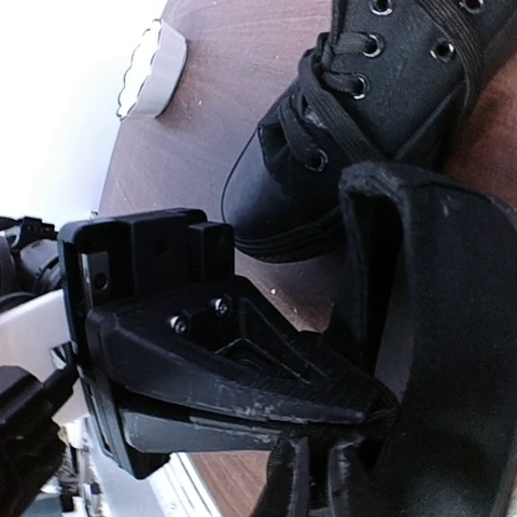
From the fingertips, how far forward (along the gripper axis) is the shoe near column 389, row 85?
Something like 2.6 inches.
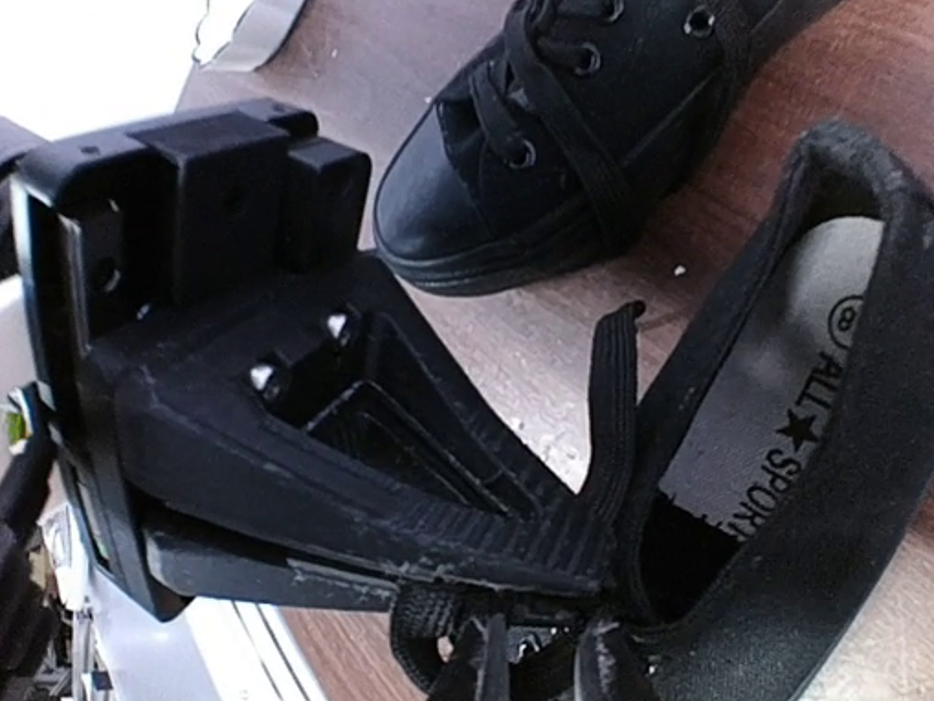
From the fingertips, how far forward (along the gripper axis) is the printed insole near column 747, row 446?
Something like 1.7 inches.
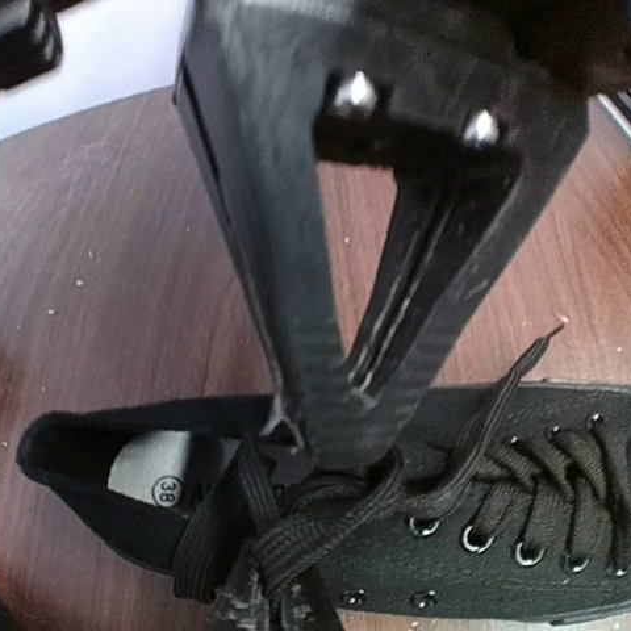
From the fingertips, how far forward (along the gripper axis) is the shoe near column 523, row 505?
Something like 0.4 inches.
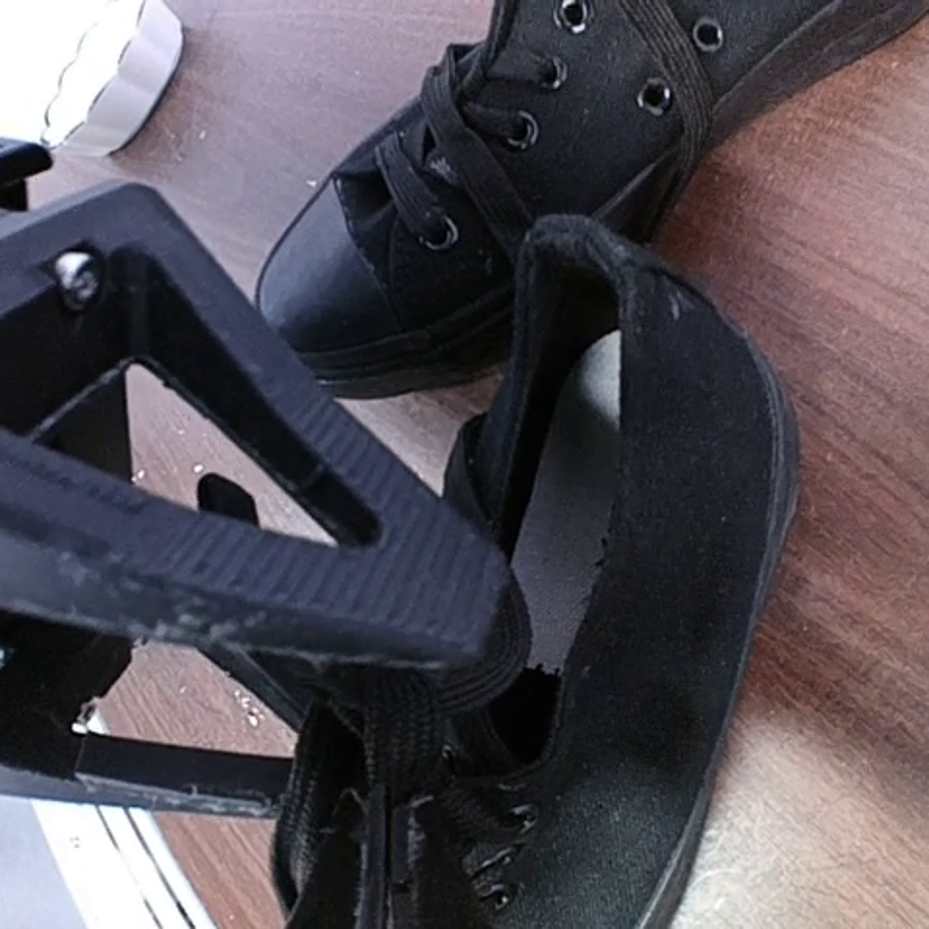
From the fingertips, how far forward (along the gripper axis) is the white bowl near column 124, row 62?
Something like 14.0 inches.
